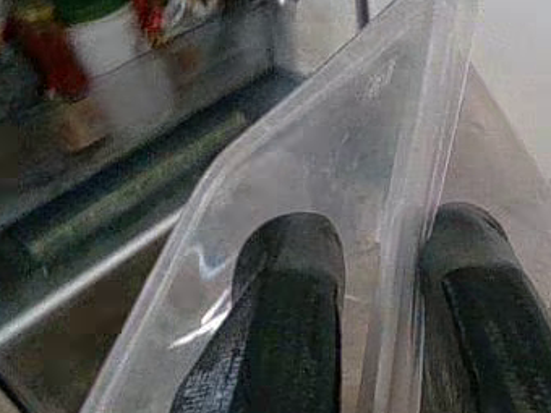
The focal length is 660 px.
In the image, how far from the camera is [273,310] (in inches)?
2.77

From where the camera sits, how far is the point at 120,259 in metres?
0.672

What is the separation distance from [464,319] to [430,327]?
0.011 m

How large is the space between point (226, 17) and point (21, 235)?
1.081ft

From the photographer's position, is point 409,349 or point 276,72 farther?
point 276,72

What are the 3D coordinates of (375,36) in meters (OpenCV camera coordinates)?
(0.023, -0.039, 0.149)

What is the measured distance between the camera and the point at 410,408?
0.269ft

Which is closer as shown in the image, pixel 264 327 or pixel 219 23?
pixel 264 327

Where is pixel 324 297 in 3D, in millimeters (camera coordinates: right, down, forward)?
(6, 10, 73)

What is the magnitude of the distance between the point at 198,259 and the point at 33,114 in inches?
22.02

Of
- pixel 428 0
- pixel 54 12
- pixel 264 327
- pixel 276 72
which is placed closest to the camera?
pixel 264 327

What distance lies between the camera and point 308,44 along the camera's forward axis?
0.785m

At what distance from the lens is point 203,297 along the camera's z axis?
0.185 metres

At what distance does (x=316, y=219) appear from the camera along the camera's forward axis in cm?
9.1

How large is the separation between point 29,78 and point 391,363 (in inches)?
25.89

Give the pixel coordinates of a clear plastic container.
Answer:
(345, 222)

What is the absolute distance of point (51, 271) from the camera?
2.214ft

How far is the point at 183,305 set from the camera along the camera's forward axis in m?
0.178
